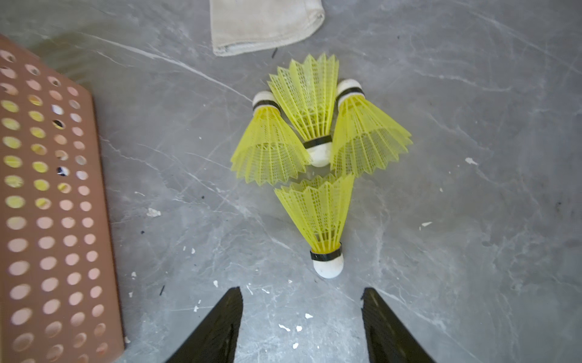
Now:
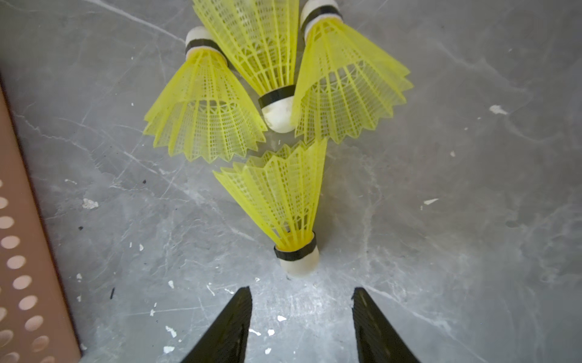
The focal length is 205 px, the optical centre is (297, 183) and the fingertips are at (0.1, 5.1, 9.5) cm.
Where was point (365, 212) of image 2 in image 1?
[377, 230]
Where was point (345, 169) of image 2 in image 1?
[362, 196]
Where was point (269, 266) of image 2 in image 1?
[300, 271]
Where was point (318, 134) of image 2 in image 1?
[344, 169]
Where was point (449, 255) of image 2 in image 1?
[442, 266]
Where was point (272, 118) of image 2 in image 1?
[314, 156]
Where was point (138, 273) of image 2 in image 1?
[187, 273]
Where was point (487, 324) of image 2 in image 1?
[474, 324]
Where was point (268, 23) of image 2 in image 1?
[320, 97]
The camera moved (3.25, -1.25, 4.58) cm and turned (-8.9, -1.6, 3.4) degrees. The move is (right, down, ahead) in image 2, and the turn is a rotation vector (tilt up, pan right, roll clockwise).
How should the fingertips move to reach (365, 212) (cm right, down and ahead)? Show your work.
Same point in image 1: (377, 230)
Lens distortion: small
Corrected for the turn = (377, 230) rotated by (8.9, 1.6, -3.4) degrees = (384, 193)
Shift in x = 384 - 365 = 19 px
Pixels from centre = 384 - 297 = 87 px
Depth = (focal length · move right - pixels from centre · move ahead) / shift = (205 · 3.25 - 87 · 4.58) / 19 = (666.25 - 398.46) / 19 = 267.79 / 19 = 14.1 cm
Right of the camera = (x - centre x) · depth / focal length = (365 - 297) · 14.1 / 205 = 4.7 cm
Down from the camera = (y - centre y) · depth / focal length = (212 - 183) · 14.1 / 205 = 2.0 cm
From the fingertips = (right, down, depth) - fingertips = (4.7, 2.0, 14.1) - (0.1, 5.1, 9.5) = (4.6, -3.1, 4.6) cm
Between the fingers? no
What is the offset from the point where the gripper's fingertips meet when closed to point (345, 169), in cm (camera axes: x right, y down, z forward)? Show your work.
Same point in image 1: (362, 196)
Lens distortion: small
Corrected for the turn = (362, 196) rotated by (8.9, 1.6, -3.4) degrees = (368, 160)
Shift in x = 368 - 345 = 23 px
Pixels from centre = 368 - 297 = 71 px
Depth = (focal length · move right - pixels from centre · move ahead) / shift = (205 · 3.25 - 71 · 4.58) / 23 = (666.25 - 325.18) / 23 = 341.07 / 23 = 14.8 cm
Right of the camera = (x - centre x) · depth / focal length = (345 - 297) · 14.8 / 205 = 3.5 cm
Down from the camera = (y - centre y) · depth / focal length = (169 - 183) · 14.8 / 205 = -1.0 cm
From the fingertips = (right, down, depth) - fingertips = (3.5, -1.0, 14.8) - (0.1, 5.1, 9.5) = (3.4, -6.1, 5.3) cm
Between the fingers? no
